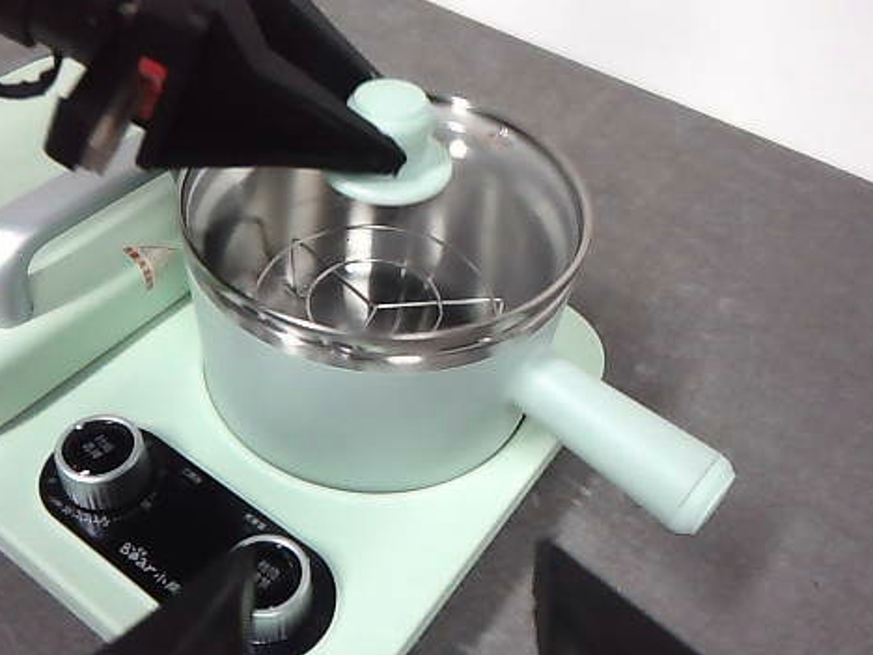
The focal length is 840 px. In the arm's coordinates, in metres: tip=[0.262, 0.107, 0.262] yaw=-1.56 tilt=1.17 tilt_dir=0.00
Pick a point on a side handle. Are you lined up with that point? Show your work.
Side handle: pixel (661, 465)
Spot straight below the gripper: below the image
Offset right in the image ≈ 0.097 m
Offset up in the image ≈ 0.118 m
Image right, in the arm's axes = (cos(yaw), sin(yaw)) = (cos(-1.56), sin(-1.56)) = (0.011, -1.000)
Image up, in the arm's axes = (-sin(yaw), cos(yaw)) = (1.000, 0.011)
Move = offset right × image right + offset up × image up = 0.097 × (0.011, -1.000) + 0.118 × (1.000, 0.011) = (0.119, -0.096) m
Goal = tip + move = (0.262, 0.107) + (0.119, -0.096) = (0.381, 0.011) m
Distance to move = √(0.119² + (-0.096)²) = 0.153 m
Lined up (within 0.02 m)? 0.153 ≥ 0.02, so no
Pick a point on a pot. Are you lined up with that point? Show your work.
Pot: pixel (416, 362)
Spot straight below the gripper: below the image
Offset right in the image ≈ 0.012 m
Offset up in the image ≈ 0.139 m
Image right, in the arm's axes = (cos(yaw), sin(yaw)) = (cos(-1.56), sin(-1.56)) = (0.011, -1.000)
Image up, in the arm's axes = (-sin(yaw), cos(yaw)) = (1.000, 0.011)
Move = offset right × image right + offset up × image up = 0.012 × (0.011, -1.000) + 0.139 × (1.000, 0.011) = (0.139, -0.010) m
Goal = tip + move = (0.262, 0.107) + (0.139, -0.010) = (0.401, 0.097) m
Distance to move = √(0.139² + (-0.010)²) = 0.139 m
Lined up (within 0.02 m)? 0.139 ≥ 0.02, so no
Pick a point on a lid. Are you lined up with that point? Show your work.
Lid: pixel (349, 275)
Spot straight below the gripper: below the image
Offset right in the image ≈ -0.015 m
Offset up in the image ≈ 0.227 m
Image right, in the arm's axes = (cos(yaw), sin(yaw)) = (cos(-1.56), sin(-1.56)) = (0.011, -1.000)
Image up, in the arm's axes = (-sin(yaw), cos(yaw)) = (1.000, 0.011)
Move = offset right × image right + offset up × image up = -0.015 × (0.011, -1.000) + 0.227 × (1.000, 0.011) = (0.227, 0.017) m
Goal = tip + move = (0.262, 0.107) + (0.227, 0.017) = (0.489, 0.124) m
Distance to move = √(0.227² + 0.017²) = 0.228 m
Lined up (within 0.02 m)? 0.228 ≥ 0.02, so no
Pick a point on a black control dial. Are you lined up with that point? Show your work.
Black control dial: pixel (101, 456)
Spot straight below the gripper: below the image
Offset right in the image ≈ -0.104 m
Offset up in the image ≈ 0.137 m
Image right, in the arm's axes = (cos(yaw), sin(yaw)) = (cos(-1.56), sin(-1.56)) = (0.011, -1.000)
Image up, in the arm's axes = (-sin(yaw), cos(yaw)) = (1.000, 0.011)
Move = offset right × image right + offset up × image up = -0.104 × (0.011, -1.000) + 0.137 × (1.000, 0.011) = (0.136, 0.106) m
Goal = tip + move = (0.262, 0.107) + (0.136, 0.106) = (0.398, 0.213) m
Distance to move = √(0.136² + 0.106²) = 0.172 m
Lined up (within 0.02 m)? 0.172 ≥ 0.02, so no
